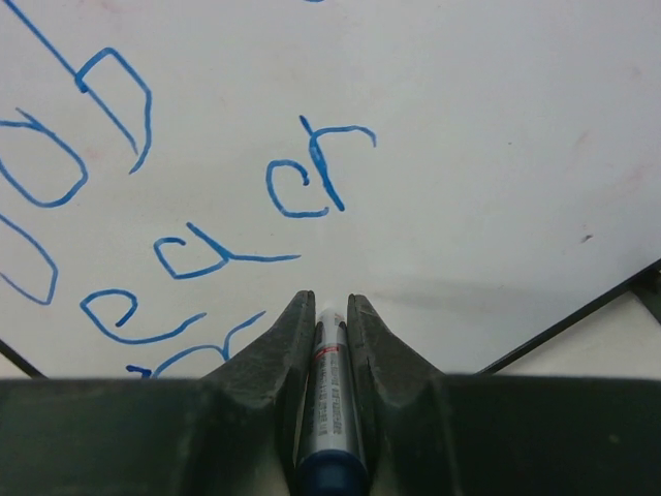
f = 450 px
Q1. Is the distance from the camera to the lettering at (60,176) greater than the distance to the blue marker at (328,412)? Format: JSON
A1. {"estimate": true}

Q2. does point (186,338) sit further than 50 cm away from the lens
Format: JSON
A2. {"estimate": false}

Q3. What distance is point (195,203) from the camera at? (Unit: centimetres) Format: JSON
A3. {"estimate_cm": 19.8}

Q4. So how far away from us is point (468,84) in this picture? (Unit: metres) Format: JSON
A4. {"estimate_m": 0.186}

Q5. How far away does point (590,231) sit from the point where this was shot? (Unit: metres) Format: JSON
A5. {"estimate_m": 0.212}

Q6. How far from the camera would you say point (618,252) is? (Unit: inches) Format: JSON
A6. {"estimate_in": 8.6}

